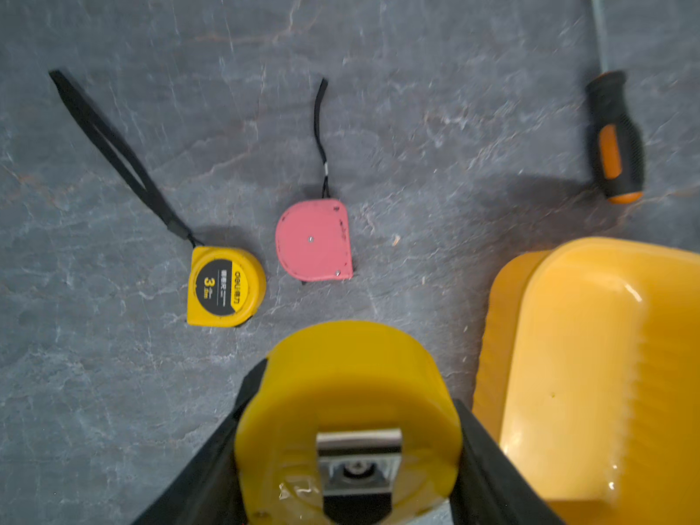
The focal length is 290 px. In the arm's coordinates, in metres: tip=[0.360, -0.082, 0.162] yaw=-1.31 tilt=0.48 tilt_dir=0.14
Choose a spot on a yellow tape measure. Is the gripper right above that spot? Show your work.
Yellow tape measure: at (344, 364)
Where the gripper would land: (347, 420)
Gap right in the picture ≈ -0.002 m
Gap up in the picture ≈ 0.026 m
Picture right, in the arm's axes = (cos(yaw), sin(yaw)) = (cos(-1.31), sin(-1.31)) = (0.258, -0.966)
Picture up, in the arm's axes = (-sin(yaw), cos(yaw)) = (0.966, 0.258)
Move = gap right * picture right + gap up * picture up = -0.002 * (0.258, -0.966) + 0.026 * (0.966, 0.258) = (0.025, 0.009) m
Goal = tip + move = (0.360, -0.082) + (0.025, 0.009) = (0.385, -0.073) m
Distance to move = sqrt(0.025^2 + 0.009^2) = 0.027 m
Lined up (within 0.02 m)? 0.027 >= 0.02, so no
